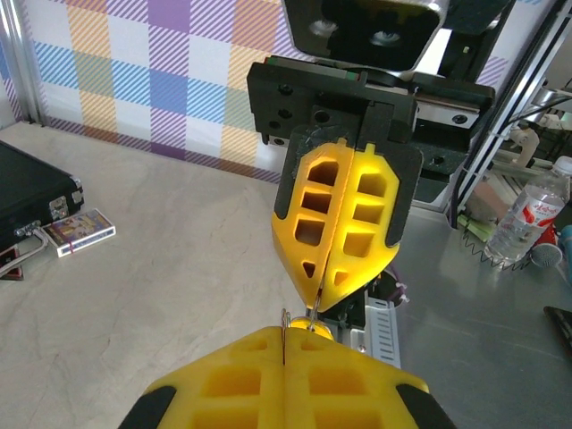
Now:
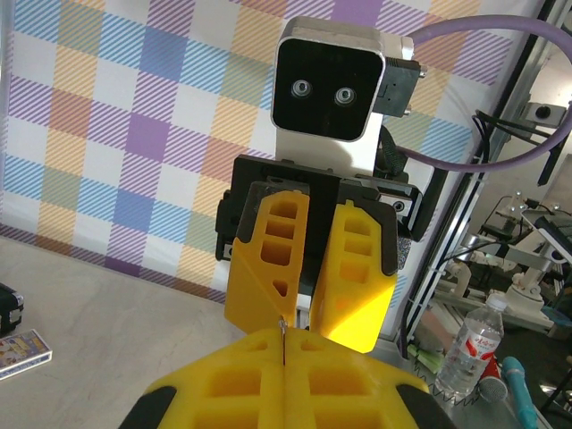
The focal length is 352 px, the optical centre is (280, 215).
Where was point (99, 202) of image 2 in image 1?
[134, 86]
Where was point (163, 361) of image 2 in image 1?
[214, 233]
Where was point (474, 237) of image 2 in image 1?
[550, 92]
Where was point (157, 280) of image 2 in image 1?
[203, 162]
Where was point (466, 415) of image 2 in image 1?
[514, 278]
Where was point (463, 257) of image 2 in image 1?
[533, 118]
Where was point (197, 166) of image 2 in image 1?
[226, 34]
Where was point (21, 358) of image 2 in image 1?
[90, 232]
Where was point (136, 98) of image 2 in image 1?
out of view
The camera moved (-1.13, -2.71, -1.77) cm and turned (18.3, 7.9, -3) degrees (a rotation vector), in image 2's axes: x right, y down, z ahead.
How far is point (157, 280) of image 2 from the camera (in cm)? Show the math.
In image 1: (203, 162)
Lens distortion: small
Without the rotation = (203, 162) rotated by (-18.3, -7.9, 3) degrees = (150, 270)
Disparity in y = 270 - 280 = -10 px
Pixels from centre = 270 - 215 = 55 px
Depth = (focal length × move down - pixels from centre × move ahead) / disparity = (352 × (-2.71) - 55 × (-1.77)) / (-10) = (-953.92 - (-97.35)) / (-10) = -856.57 / (-10) = 85.7 cm
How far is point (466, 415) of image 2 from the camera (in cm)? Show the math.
In image 1: (514, 278)
Lens distortion: small
Without the rotation = (514, 278) rotated by (-18.3, -7.9, 3) degrees = (465, 407)
Disparity in y = 407 - 415 = -8 px, too small to triangulate
Depth ≈ 66.7 cm
